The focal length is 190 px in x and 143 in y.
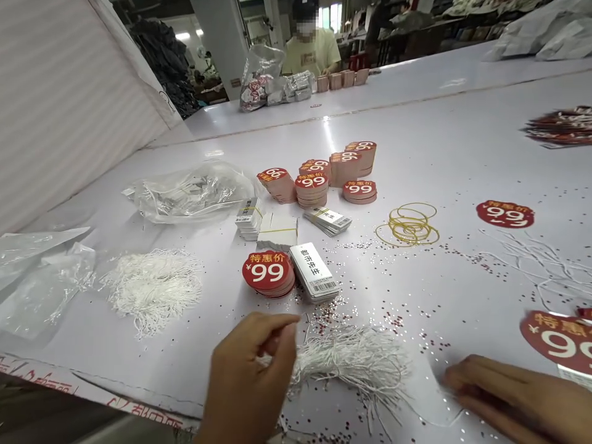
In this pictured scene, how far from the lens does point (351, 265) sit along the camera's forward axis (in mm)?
336

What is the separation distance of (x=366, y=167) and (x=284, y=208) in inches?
9.15

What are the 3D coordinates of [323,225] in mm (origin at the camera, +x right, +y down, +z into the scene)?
(51, 8, 396)

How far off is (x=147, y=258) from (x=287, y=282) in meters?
0.289

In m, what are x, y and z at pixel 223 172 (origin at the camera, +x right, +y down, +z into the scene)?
(-0.173, -0.158, 0.441)

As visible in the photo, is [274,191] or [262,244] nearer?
[262,244]

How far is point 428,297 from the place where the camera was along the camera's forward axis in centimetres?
29.5

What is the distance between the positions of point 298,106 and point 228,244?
1.327 metres

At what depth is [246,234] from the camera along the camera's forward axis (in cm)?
38.1

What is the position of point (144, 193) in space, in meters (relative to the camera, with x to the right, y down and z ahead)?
(-0.301, -0.074, 0.338)

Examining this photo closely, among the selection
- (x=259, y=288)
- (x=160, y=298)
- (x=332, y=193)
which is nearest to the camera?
(x=259, y=288)

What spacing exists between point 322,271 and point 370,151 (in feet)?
1.276

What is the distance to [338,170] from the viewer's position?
1.512 feet

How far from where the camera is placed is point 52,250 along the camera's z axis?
443 millimetres

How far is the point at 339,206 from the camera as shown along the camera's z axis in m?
0.451

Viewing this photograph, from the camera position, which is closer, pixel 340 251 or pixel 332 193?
pixel 340 251

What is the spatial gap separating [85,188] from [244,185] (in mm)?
920

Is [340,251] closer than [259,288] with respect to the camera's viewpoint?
No

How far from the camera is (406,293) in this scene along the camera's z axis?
0.983ft

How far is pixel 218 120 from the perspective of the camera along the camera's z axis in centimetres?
251.4

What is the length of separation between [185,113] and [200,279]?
2.833 metres

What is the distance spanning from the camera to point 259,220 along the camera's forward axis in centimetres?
38.9

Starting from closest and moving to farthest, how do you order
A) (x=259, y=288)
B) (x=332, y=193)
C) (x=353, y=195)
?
(x=259, y=288) < (x=353, y=195) < (x=332, y=193)
